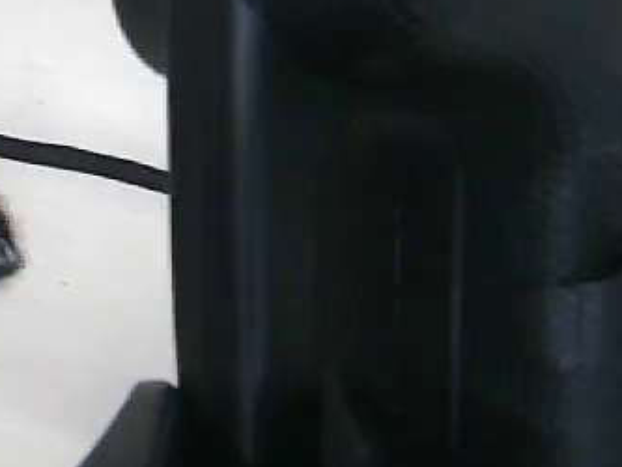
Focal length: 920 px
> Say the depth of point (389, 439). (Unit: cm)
9.8
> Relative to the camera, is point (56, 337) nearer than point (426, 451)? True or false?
False.
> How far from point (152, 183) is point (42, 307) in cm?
6.0
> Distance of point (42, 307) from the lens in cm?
31.4
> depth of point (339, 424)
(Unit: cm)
10.0
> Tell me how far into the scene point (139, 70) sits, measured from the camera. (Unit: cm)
30.3
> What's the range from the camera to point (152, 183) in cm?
30.5
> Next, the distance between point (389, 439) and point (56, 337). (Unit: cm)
23.8
